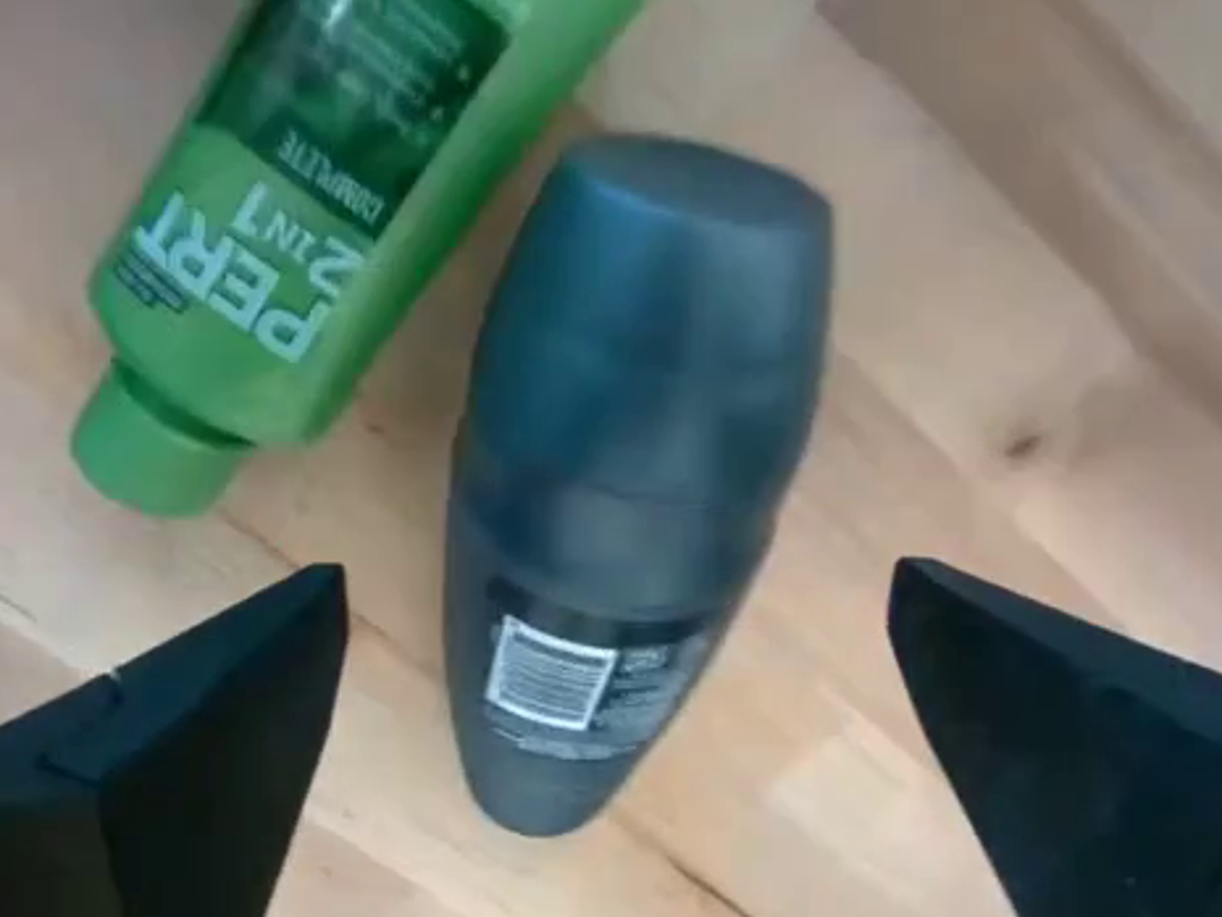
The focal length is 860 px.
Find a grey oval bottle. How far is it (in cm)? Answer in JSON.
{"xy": [629, 469], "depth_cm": 10.6}
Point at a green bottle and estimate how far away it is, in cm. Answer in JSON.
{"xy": [337, 208], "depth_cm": 9.9}
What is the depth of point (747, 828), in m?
0.171
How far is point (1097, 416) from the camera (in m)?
0.138
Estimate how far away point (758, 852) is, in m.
0.174
